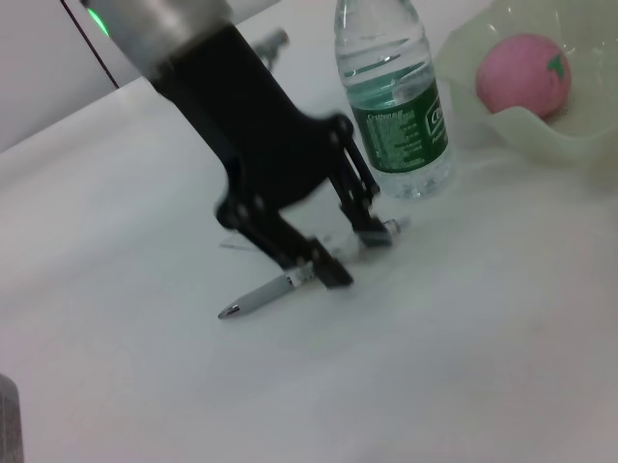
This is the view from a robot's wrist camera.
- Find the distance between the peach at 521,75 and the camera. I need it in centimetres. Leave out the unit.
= 41.5
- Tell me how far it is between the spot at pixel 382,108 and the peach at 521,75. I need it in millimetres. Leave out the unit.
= 111
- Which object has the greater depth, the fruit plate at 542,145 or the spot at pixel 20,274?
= spot at pixel 20,274
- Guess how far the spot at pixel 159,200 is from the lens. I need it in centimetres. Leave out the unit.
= 55.0
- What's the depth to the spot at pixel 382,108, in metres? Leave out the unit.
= 0.381
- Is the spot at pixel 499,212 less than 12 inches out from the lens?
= No
